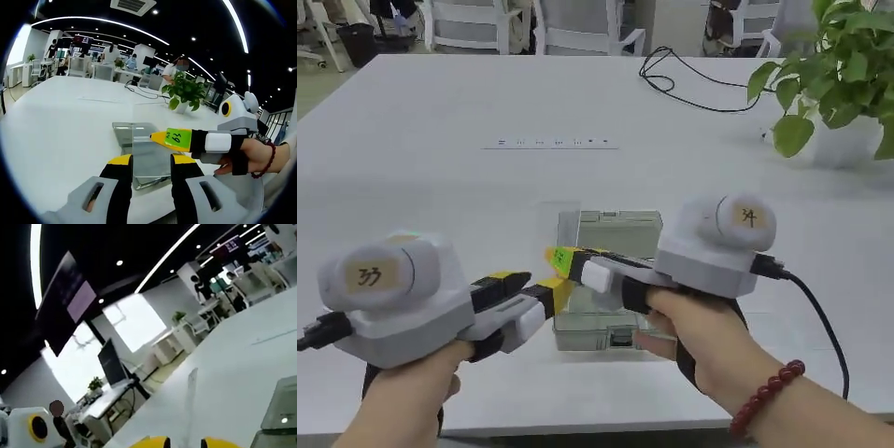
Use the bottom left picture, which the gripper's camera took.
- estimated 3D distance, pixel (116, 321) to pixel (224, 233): 14.8 ft
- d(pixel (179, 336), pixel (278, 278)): 8.9 ft
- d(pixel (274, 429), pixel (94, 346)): 15.9 ft
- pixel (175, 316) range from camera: 14.1 ft
